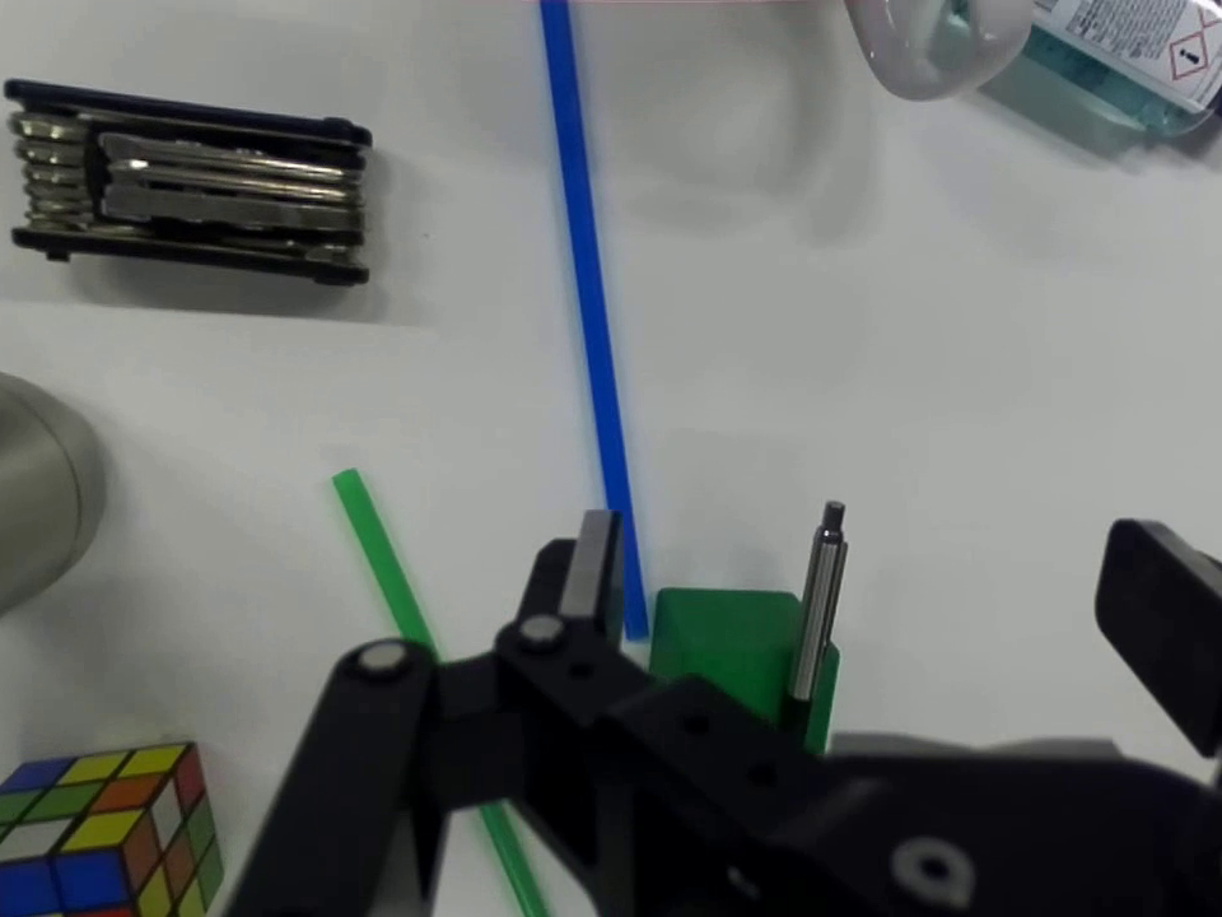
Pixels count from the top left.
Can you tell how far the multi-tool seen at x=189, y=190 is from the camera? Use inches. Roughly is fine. Maybe 9in.
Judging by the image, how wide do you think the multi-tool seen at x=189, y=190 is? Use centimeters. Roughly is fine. Somewhere near 4cm.
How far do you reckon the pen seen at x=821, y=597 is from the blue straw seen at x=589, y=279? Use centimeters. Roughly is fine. They're about 12cm apart.
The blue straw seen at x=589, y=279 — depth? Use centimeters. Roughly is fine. It's roughly 27cm from the lens.
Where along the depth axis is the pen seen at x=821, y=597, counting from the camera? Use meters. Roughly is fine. Looks like 0.25m.
